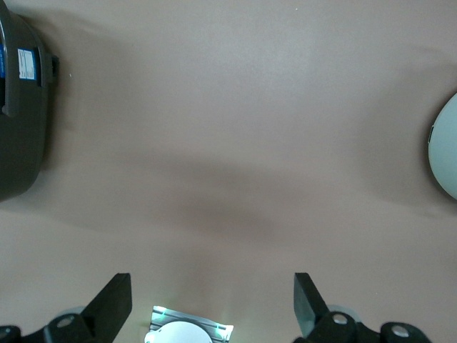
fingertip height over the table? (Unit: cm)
39.5 cm.
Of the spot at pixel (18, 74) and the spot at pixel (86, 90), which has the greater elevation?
The spot at pixel (18, 74).
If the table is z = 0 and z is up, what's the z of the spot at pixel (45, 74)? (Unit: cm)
6.2 cm.
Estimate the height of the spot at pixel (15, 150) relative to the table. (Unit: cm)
10.7 cm.
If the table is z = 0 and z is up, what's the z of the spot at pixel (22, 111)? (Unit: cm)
10.2 cm.
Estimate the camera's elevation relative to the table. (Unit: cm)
53.7 cm.
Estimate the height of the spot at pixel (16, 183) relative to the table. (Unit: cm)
9.1 cm.
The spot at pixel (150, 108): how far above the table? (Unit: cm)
0.0 cm.
